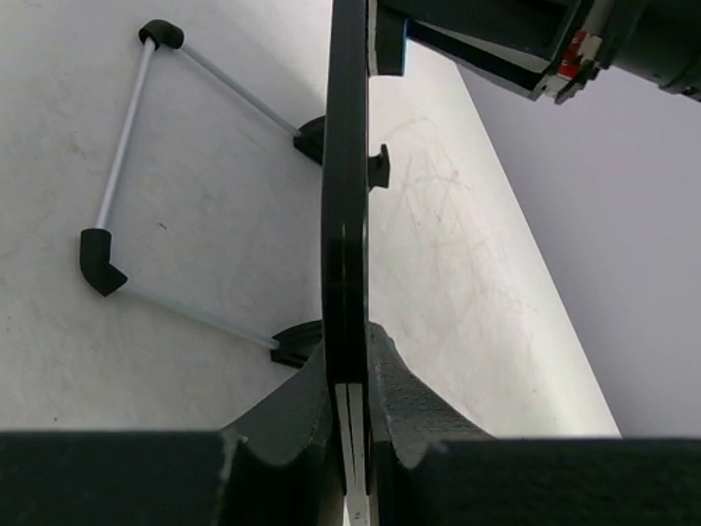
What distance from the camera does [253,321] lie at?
266 millimetres

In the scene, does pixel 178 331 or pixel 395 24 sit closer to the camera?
pixel 178 331

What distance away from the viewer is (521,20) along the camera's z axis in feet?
0.78

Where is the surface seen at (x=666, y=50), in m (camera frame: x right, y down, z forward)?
(0.135, -0.091, 0.231)

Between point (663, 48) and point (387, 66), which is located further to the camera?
point (387, 66)

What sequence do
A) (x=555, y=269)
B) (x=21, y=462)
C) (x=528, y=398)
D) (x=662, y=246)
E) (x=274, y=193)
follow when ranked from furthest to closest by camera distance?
(x=555, y=269)
(x=662, y=246)
(x=528, y=398)
(x=274, y=193)
(x=21, y=462)

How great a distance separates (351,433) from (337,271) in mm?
36

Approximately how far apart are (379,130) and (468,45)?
0.663 ft

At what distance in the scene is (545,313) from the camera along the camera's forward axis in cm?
67.0

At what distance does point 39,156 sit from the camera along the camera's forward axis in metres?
0.21

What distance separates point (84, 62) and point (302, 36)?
0.21 meters

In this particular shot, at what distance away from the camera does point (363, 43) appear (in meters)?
0.09

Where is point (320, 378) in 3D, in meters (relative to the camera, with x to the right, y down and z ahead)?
(-0.006, 0.021, 0.101)

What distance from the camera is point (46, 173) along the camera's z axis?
209mm

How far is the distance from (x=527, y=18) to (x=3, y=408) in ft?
0.81

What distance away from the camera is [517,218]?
2.401ft

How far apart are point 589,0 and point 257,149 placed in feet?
0.61

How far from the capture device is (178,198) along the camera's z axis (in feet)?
0.84

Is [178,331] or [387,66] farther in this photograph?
[387,66]

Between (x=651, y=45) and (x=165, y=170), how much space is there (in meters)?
0.22

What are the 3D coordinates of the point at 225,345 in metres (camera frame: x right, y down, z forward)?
(-0.056, 0.037, 0.247)

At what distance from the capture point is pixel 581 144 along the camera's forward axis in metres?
0.75

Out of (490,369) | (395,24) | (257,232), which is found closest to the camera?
(395,24)
